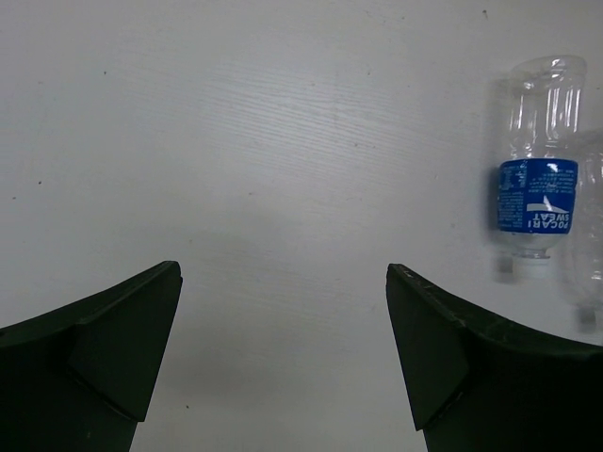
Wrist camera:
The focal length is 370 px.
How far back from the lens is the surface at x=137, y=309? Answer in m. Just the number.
0.112
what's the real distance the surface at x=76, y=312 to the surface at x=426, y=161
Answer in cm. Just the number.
35.7
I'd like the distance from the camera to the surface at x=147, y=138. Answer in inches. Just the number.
13.8
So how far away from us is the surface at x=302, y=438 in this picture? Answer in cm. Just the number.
38.2
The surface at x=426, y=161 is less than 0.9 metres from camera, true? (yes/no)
Yes
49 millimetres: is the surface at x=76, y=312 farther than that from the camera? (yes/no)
Yes
